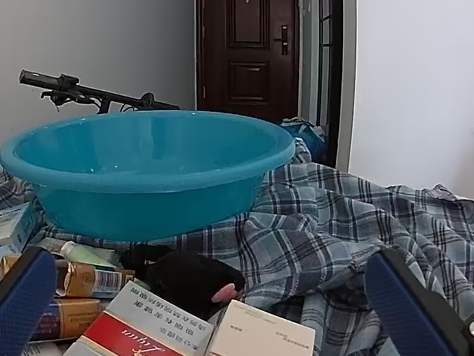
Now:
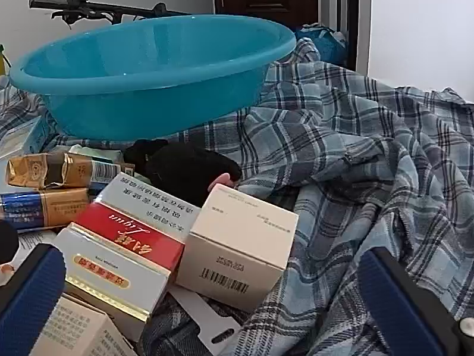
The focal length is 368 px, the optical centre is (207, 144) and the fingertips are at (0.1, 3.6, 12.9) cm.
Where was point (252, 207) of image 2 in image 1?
[270, 324]
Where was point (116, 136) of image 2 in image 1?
[110, 234]
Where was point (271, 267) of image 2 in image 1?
out of view
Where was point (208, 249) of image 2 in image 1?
out of view
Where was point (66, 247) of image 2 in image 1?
out of view
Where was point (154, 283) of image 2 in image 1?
out of view
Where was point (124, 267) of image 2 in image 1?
out of view
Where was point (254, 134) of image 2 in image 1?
[255, 241]
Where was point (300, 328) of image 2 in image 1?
out of view
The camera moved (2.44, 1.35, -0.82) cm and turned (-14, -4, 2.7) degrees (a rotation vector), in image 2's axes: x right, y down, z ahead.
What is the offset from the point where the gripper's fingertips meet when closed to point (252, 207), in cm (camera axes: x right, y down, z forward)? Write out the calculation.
In image 1: (270, 324)
Lens distortion: too large to triangulate
Estimated depth ≈ 19.7 cm
Right of the camera = (x - centre x) * depth / focal length = (252 - 207) * 19.7 / 368 = 2.4 cm
Down from the camera = (y - centre y) * depth / focal length = (207 - 144) * 19.7 / 368 = 3.4 cm
Offset = (right, down, depth) - fingertips = (2.4, 3.4, 19.7) - (0.1, 3.6, 12.9) = (2.3, -0.2, 6.8) cm
Between the fingers? no
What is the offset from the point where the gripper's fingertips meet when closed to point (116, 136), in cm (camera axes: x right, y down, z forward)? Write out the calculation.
In image 1: (110, 234)
Lens distortion: too large to triangulate
Estimated depth ≈ 34.7 cm
Right of the camera = (x - centre x) * depth / focal length = (116 - 207) * 34.7 / 368 = -8.6 cm
Down from the camera = (y - centre y) * depth / focal length = (136 - 144) * 34.7 / 368 = -0.8 cm
Offset = (right, down, depth) - fingertips = (-8.6, -0.8, 34.7) - (0.1, 3.6, 12.9) = (-8.7, -4.4, 21.8) cm
Between the fingers? no
